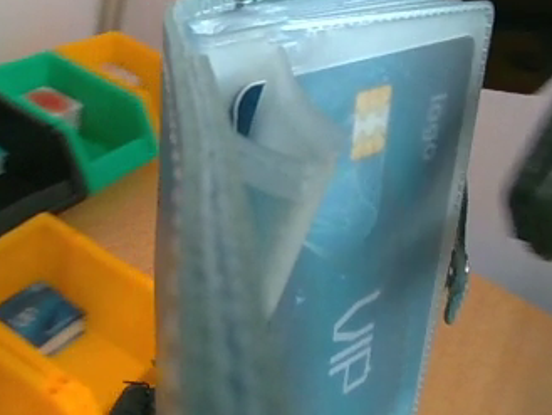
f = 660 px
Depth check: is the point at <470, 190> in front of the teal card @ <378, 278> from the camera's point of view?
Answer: No.
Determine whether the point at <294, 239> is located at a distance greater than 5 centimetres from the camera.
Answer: Yes.
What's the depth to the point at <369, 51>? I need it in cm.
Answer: 10 centimetres.
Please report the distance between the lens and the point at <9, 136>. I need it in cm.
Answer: 63 centimetres.
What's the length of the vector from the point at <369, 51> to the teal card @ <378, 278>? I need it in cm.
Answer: 4 centimetres.
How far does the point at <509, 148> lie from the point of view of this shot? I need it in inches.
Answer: 29 inches.
